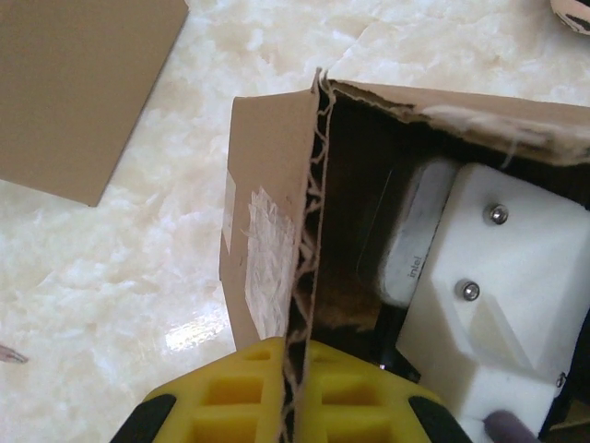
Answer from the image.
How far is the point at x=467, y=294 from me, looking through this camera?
Roughly 3.6 in.
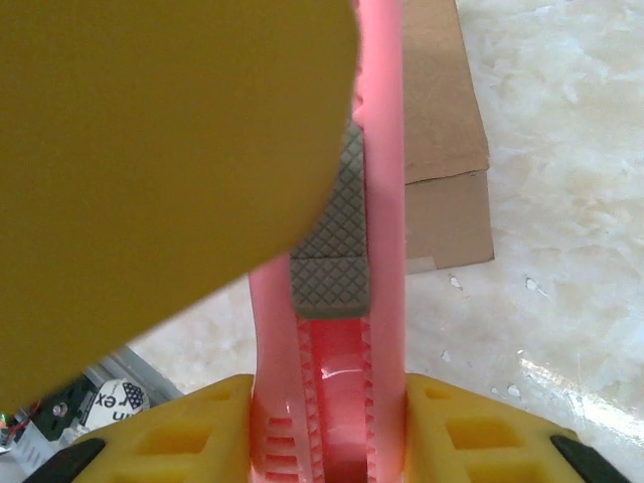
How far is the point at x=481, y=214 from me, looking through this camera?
Roughly 7.8 in.
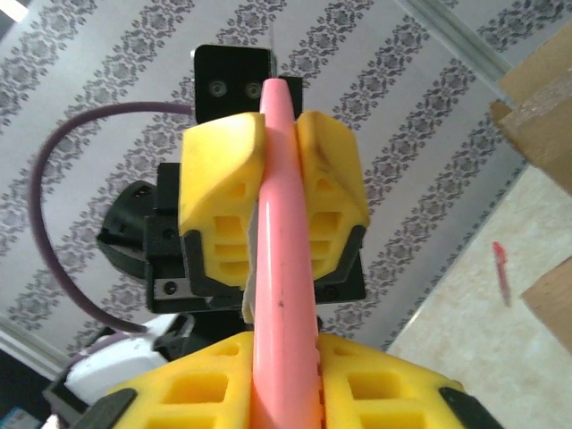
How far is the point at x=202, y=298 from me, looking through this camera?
Roughly 6.3 in.
